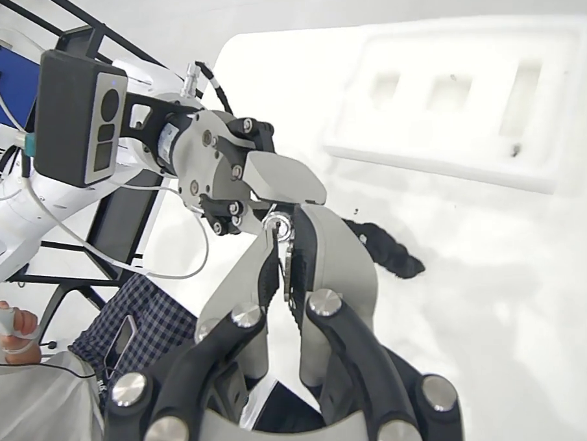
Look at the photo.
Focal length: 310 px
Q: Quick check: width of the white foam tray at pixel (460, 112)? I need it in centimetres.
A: 27.8 cm
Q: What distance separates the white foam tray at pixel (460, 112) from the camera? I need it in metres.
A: 0.388 m
